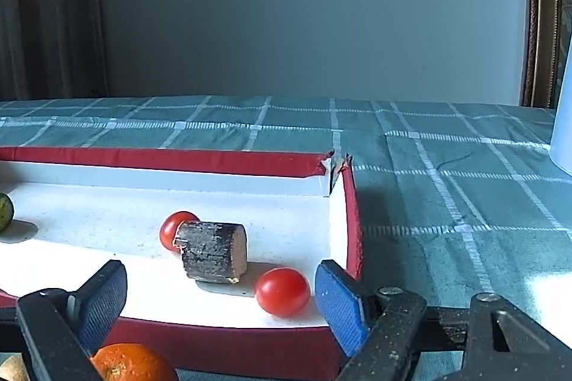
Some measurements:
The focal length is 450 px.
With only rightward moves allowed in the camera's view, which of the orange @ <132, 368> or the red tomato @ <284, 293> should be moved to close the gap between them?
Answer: The orange.
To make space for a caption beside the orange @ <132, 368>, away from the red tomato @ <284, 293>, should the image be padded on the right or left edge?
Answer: Left.
